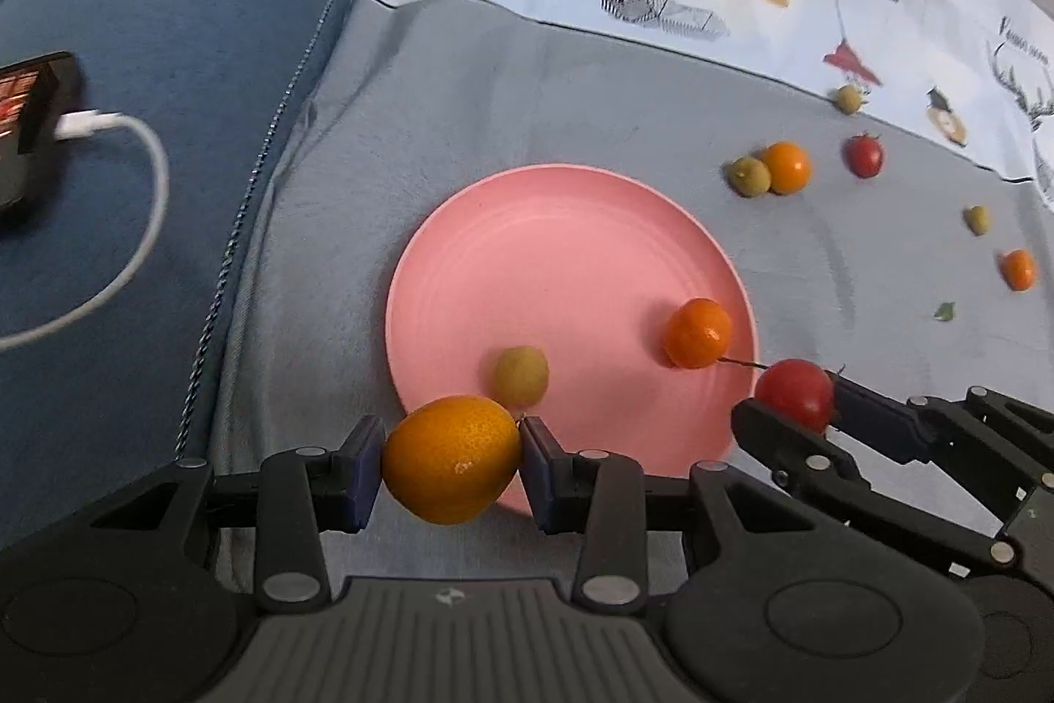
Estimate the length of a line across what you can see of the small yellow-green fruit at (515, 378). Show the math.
Actual span ≈ 2.9 cm
Edges: (489, 372), (547, 386)
Span in the image = √((547 - 489)² + (386 - 372)²) = 60 px
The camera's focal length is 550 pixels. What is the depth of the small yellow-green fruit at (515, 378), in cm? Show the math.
Depth = focal length × actual span / span in the image = 550 × 2.9 / 60 = 26.6 cm
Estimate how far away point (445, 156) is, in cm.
33.5
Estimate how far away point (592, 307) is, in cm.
29.4
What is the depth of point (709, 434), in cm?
25.5
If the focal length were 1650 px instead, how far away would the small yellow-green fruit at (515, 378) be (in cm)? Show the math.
Depth = focal length × actual span / span in the image = 1650 × 2.9 / 60 = 79.8 cm
